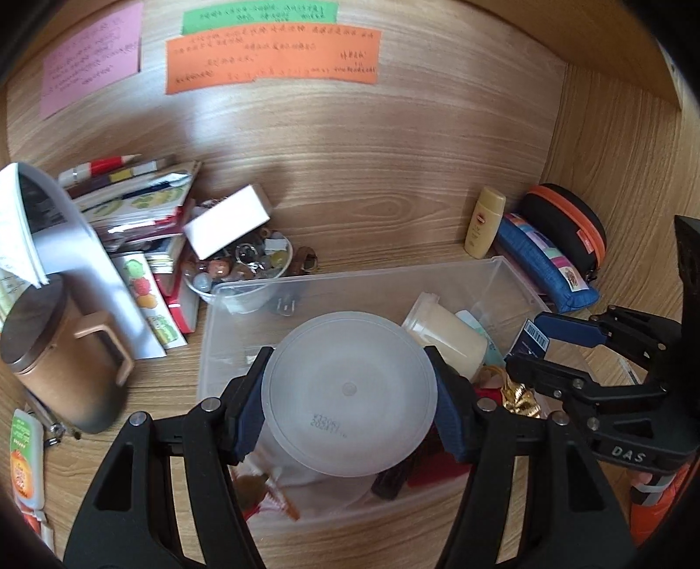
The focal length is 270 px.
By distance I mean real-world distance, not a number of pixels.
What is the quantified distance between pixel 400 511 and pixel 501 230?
1.157 feet

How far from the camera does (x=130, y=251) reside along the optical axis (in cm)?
14.8

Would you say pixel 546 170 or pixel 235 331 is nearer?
pixel 235 331

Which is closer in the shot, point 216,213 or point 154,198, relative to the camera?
point 154,198

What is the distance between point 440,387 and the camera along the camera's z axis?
88 mm

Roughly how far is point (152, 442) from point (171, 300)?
165mm

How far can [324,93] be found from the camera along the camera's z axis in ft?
0.709

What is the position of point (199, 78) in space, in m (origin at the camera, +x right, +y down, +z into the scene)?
(-0.140, -0.190, 0.165)

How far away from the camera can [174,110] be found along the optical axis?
0.176m

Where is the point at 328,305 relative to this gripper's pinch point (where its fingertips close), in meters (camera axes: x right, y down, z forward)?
(-0.017, -0.017, 0.089)

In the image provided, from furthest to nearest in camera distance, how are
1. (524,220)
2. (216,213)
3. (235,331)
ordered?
(524,220)
(235,331)
(216,213)

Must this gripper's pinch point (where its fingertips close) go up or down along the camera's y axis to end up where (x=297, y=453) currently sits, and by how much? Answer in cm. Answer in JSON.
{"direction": "down", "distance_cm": 2.1}

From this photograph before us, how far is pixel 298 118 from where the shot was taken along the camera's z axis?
227 mm

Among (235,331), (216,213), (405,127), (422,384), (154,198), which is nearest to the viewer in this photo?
(422,384)

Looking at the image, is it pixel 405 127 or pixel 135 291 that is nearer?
pixel 135 291

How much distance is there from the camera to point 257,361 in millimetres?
99

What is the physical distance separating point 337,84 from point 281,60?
2.42 inches

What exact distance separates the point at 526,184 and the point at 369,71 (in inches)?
12.37

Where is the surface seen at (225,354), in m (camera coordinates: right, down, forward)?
(-0.088, 0.050, 0.171)

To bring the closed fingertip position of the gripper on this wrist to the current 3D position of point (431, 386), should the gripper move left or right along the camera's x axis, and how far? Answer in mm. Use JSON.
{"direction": "right", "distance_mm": 30}

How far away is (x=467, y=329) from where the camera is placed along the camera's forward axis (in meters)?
0.187

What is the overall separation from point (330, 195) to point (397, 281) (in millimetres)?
138

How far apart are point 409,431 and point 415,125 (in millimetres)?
298

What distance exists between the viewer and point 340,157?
26.7 cm

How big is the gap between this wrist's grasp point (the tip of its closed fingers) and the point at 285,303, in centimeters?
9.8

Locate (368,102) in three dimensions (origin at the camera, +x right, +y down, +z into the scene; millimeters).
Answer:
(19, -188, 233)

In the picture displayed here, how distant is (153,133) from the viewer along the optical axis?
7.11 inches
